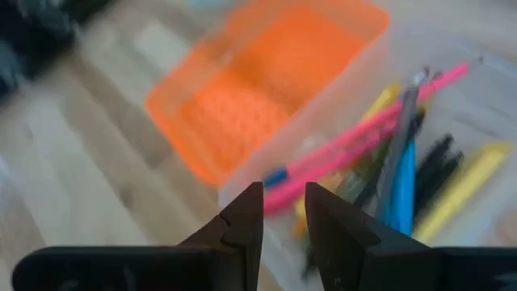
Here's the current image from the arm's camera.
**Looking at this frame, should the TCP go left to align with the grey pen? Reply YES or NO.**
NO

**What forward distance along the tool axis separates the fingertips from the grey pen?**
~7.3 cm

